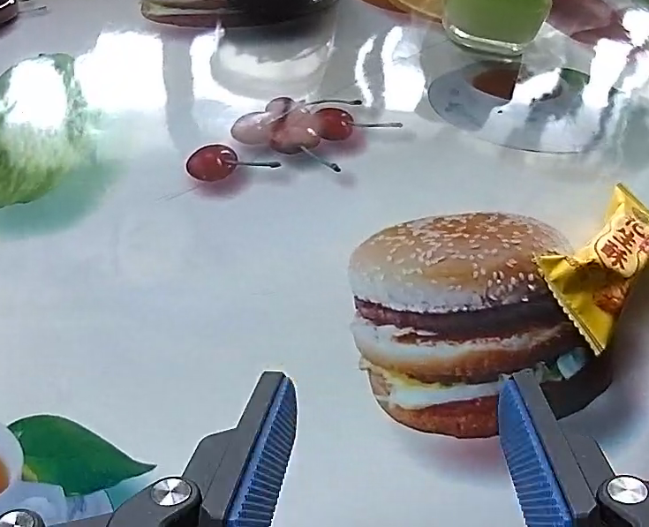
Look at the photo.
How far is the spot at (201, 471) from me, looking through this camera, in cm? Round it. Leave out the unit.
9

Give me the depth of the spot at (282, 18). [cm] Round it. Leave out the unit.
25

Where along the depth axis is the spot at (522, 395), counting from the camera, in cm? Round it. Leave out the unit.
10

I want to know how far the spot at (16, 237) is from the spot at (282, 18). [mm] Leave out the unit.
165

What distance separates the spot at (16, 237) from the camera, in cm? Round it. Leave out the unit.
17

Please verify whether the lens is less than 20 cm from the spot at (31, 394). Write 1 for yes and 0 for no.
1

